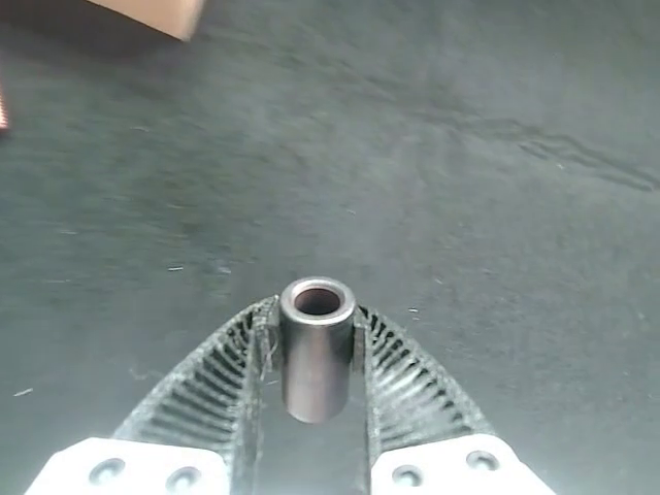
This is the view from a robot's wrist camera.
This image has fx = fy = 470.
the grey sleeve located at (317, 352) distance to camera	11.7 cm.
the spot at (360, 141) distance from viewpoint	23.8 cm.
sensor-to-spot at (30, 123) distance	19.6 cm.
farther from camera (the spot at (66, 423) vs the spot at (308, 169))	The spot at (308, 169).
camera depth of the spot at (52, 327)	18.8 cm.
the spot at (19, 173) depth estimate	19.2 cm.
the spot at (540, 316) depth from viewpoint	25.1 cm.
